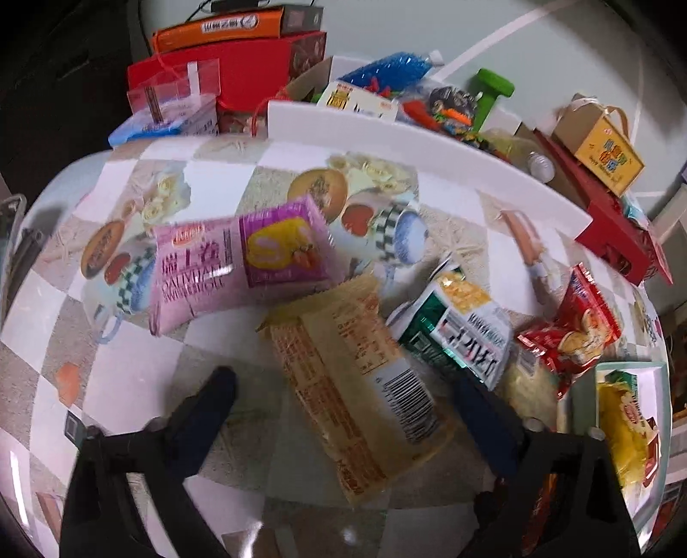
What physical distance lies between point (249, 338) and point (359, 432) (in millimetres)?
74

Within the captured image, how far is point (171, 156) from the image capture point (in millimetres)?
165

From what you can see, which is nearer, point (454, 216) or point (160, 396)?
point (160, 396)

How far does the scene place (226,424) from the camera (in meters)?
0.109

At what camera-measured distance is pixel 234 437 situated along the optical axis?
10.7 centimetres

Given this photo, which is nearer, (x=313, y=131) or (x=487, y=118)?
(x=313, y=131)

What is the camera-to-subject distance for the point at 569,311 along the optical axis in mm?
133

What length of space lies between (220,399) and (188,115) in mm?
330

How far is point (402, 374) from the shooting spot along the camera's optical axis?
10.4 cm

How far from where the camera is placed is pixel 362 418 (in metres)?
0.096

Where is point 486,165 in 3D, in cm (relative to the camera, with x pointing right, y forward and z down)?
(14.1, 20.7, -12.7)

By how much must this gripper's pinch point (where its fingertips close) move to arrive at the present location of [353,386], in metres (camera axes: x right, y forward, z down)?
(0.005, -0.031, 0.001)

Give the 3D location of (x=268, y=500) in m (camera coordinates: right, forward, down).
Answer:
(-0.035, 0.095, 0.098)

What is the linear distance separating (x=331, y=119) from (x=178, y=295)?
0.196 meters

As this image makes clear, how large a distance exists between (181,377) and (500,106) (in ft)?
2.074

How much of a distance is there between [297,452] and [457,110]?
490 mm

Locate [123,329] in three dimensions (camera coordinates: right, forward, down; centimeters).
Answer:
(-13.1, 11.7, 2.0)

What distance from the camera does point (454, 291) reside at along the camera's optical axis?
0.438 ft

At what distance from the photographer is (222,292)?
0.371 feet

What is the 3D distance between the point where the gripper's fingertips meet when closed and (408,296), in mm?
60

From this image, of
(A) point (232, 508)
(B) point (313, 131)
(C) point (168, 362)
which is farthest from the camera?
(B) point (313, 131)

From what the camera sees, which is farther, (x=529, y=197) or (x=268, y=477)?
(x=529, y=197)

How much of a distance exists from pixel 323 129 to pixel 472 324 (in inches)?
8.07

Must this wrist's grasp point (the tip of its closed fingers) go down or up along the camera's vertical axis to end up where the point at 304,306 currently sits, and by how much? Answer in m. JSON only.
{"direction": "up", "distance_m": 0.030}

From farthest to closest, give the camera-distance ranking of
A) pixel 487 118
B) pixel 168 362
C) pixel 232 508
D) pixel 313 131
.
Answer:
pixel 487 118, pixel 313 131, pixel 168 362, pixel 232 508

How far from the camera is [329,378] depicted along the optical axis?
0.102 m

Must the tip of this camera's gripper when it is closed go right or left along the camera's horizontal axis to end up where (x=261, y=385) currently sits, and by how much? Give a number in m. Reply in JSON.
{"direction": "left", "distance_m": 0.040}
